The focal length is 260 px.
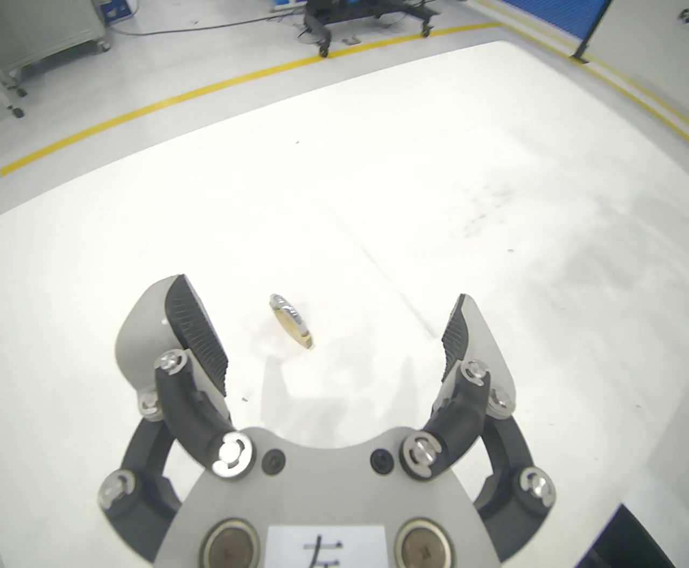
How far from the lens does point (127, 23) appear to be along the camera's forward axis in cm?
197.0

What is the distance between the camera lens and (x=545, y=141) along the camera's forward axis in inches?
14.48

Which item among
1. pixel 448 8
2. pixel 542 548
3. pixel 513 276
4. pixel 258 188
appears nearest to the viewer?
pixel 542 548

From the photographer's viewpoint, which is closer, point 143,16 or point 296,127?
point 296,127

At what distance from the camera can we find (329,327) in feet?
0.779

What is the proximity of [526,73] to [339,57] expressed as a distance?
1.837 metres

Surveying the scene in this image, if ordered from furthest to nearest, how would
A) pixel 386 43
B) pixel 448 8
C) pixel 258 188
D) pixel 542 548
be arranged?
pixel 448 8 → pixel 386 43 → pixel 258 188 → pixel 542 548

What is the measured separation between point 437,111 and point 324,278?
1.094ft

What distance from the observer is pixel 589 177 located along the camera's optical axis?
1.121ft

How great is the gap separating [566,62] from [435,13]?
131.8cm

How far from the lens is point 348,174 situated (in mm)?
315

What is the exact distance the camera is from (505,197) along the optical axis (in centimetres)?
31.1

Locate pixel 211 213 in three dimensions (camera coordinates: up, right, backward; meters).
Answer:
(0.080, -0.137, -0.282)

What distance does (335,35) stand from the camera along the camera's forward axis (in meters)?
1.922

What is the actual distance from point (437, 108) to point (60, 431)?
0.583m

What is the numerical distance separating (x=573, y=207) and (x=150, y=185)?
1.718ft

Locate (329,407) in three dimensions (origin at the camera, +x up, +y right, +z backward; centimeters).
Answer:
(-10.1, -0.5, -21.1)

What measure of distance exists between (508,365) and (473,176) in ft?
0.766

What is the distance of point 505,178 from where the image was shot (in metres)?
0.325

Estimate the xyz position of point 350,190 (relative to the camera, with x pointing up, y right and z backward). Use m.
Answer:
(0.112, 0.018, -0.304)

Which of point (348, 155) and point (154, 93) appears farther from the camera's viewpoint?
point (154, 93)

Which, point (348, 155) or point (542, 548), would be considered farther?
point (348, 155)

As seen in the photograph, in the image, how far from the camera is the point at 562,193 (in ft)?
1.054
